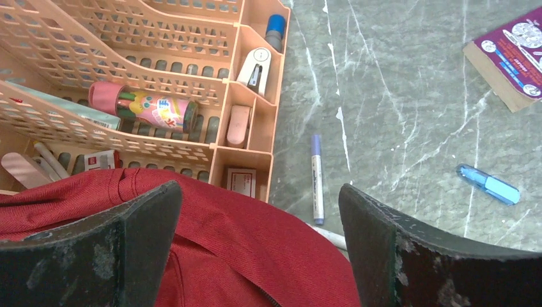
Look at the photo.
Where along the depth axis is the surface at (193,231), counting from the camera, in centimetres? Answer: 20.8 centimetres.
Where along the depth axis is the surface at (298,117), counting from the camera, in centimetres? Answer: 40.9 centimetres.
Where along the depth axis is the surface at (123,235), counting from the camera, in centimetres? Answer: 9.0 centimetres.
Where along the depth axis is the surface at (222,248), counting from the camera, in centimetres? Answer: 19.8 centimetres.
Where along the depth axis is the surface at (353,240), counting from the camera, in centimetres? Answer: 12.1 centimetres.
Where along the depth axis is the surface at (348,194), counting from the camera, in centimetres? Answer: 13.1 centimetres.
